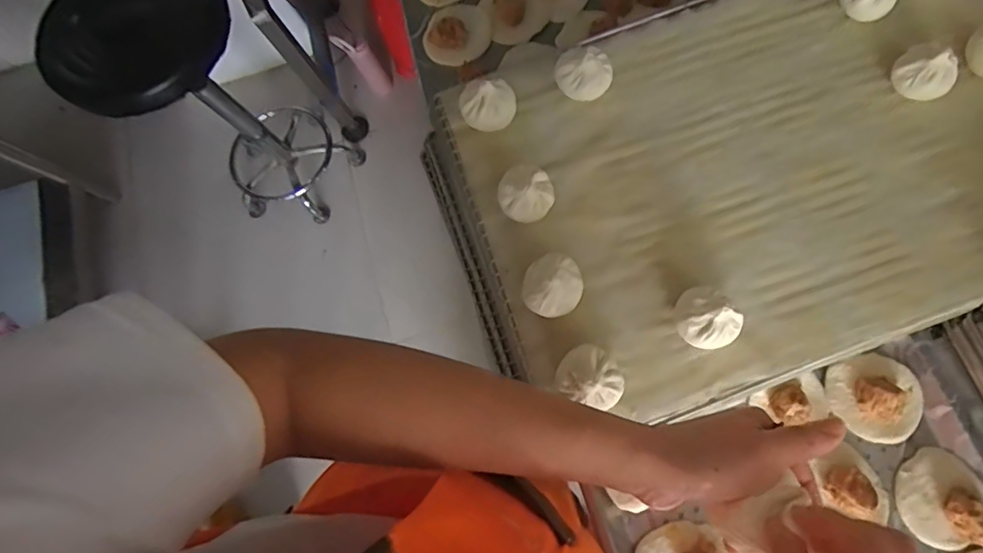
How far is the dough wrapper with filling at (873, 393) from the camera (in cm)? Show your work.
Endpoints: (826, 398), (923, 398)
True size ≈ 10.1 cm
Size in pixels = 923 - 826 = 97 px
Focal length ≈ 550 px
Depth = focal length * true size / size in pixels = 550 * 10.1 / 97 = 57.3 cm
